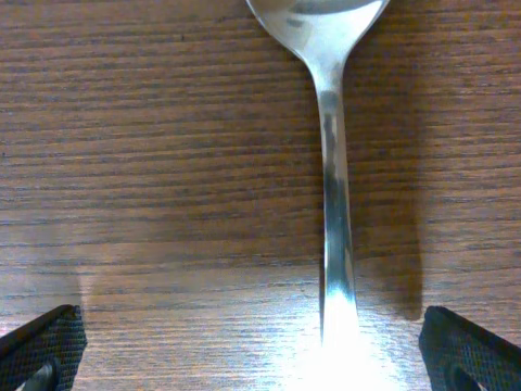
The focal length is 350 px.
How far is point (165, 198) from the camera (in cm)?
9.4
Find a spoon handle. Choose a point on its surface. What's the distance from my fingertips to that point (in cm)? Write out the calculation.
Where the fingertips would meet: at (247, 323), depth ≈ 9.5 cm
Spoon handle: at (340, 315), depth ≈ 10.1 cm
Ahead = object depth - fingertip depth = 10.1 - 9.5 = 0.6 cm
Right of the fingertips ≈ 2.7 cm
Down from the fingertips ≈ 0.0 cm
Total distance = sqrt(ahead^2 + right^2 + down^2) = sqrt(0.6^2 + 2.7^2 + 0.0^2) = 2.8 cm
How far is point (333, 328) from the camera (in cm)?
10.2
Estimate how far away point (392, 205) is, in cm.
9.6
